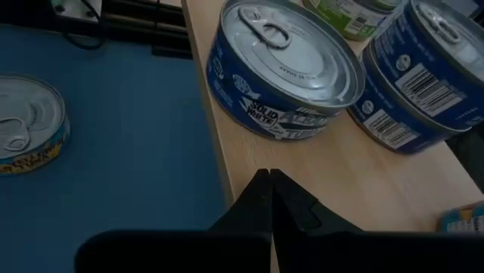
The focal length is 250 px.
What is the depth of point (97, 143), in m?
0.245
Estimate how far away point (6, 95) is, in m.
0.205
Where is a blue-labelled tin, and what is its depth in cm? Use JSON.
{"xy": [283, 69], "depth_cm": 11.5}
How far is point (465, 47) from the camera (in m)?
0.134
